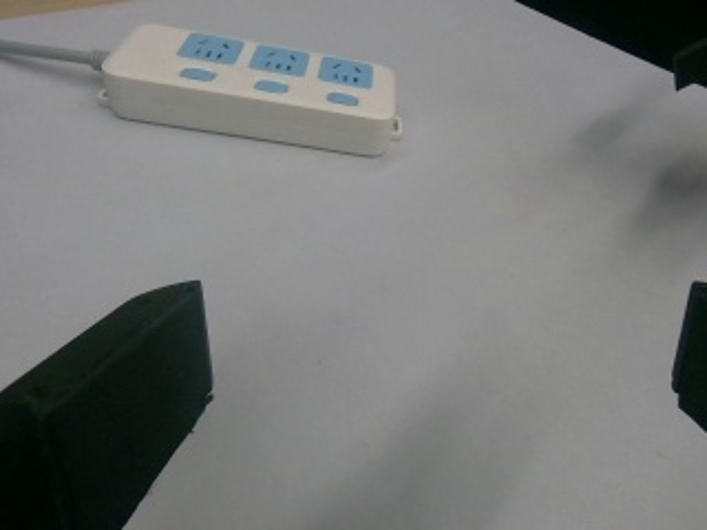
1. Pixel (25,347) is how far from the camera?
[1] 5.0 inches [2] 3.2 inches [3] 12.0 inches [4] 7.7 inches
[4]
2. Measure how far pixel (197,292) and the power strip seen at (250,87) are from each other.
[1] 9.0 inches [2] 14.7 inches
[1]
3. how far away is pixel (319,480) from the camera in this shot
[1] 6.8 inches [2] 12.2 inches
[1]
